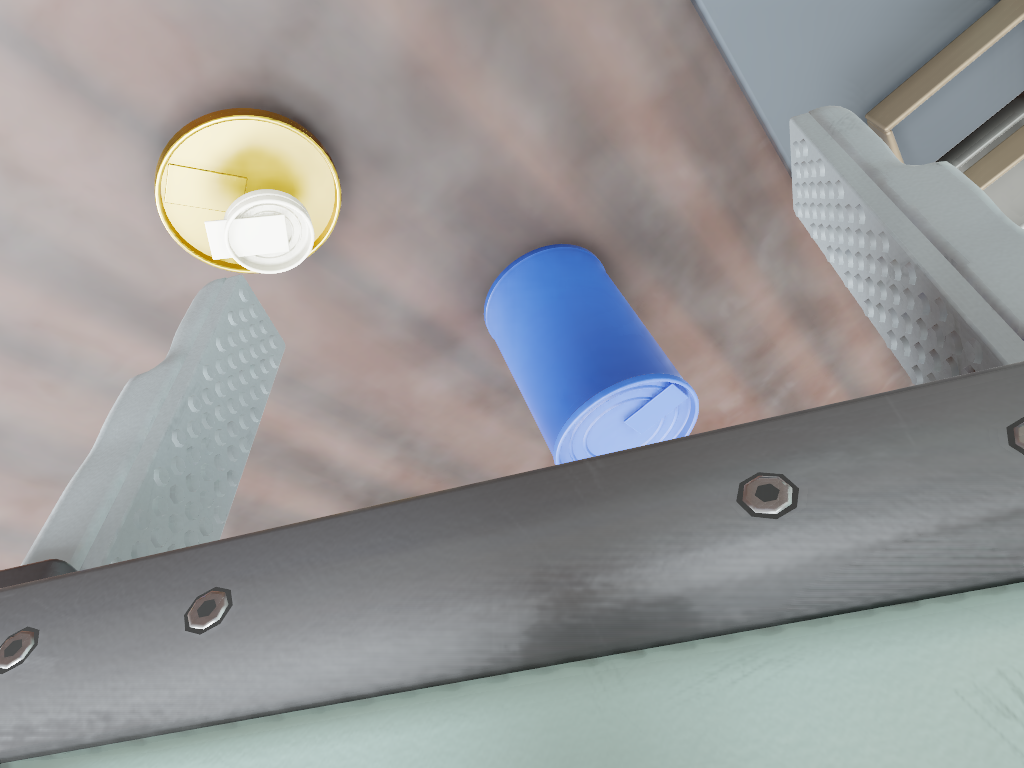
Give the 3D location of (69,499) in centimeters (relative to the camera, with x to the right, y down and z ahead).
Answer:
(-6.5, 1.7, 10.8)

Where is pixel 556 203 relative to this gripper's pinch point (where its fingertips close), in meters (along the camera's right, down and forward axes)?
(0.019, -0.047, 0.161)

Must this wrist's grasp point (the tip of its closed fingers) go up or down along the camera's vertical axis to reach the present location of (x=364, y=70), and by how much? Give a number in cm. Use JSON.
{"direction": "up", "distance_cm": 7.6}

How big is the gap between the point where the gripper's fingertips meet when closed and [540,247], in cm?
17.7

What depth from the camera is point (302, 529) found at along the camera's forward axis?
0.072m

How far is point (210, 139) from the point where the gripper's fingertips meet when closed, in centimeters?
13.5

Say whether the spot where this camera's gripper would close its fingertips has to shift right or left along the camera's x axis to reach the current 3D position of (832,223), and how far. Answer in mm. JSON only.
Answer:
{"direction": "right", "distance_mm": 54}

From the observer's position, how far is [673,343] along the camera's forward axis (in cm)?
40.2

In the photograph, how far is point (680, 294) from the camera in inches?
14.84

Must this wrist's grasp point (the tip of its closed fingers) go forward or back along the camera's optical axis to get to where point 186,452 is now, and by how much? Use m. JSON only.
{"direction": "back", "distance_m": 0.030}

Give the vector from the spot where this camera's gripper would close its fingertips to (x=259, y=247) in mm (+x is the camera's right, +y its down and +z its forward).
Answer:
(-82, -15, 88)

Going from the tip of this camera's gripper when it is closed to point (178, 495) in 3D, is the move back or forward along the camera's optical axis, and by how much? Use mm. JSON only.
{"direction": "back", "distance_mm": 36}

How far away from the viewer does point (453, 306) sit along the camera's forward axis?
0.331 metres

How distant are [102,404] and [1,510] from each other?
7.6cm

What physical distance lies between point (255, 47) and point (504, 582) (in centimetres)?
22.4

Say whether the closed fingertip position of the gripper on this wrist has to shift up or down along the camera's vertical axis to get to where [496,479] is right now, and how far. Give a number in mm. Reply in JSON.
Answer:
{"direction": "down", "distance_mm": 38}

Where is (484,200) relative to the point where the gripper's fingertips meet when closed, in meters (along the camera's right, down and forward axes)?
(-0.011, -0.045, 0.148)

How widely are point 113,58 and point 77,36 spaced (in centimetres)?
1.0

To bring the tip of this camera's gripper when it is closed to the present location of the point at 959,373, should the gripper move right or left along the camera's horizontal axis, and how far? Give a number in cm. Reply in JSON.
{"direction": "right", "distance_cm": 5.5}

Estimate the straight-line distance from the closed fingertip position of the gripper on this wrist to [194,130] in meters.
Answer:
0.133
